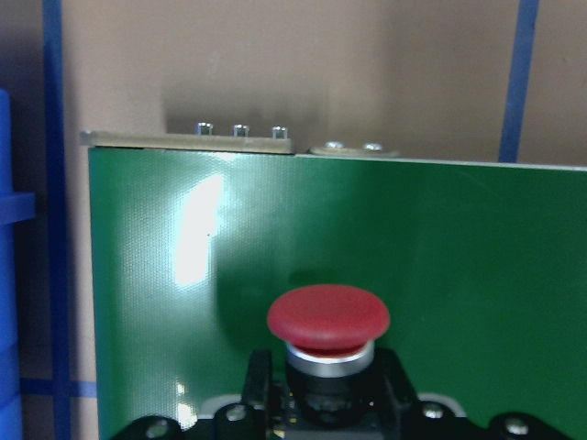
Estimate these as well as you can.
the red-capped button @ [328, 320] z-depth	13.7 cm
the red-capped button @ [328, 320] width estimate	4.1 cm
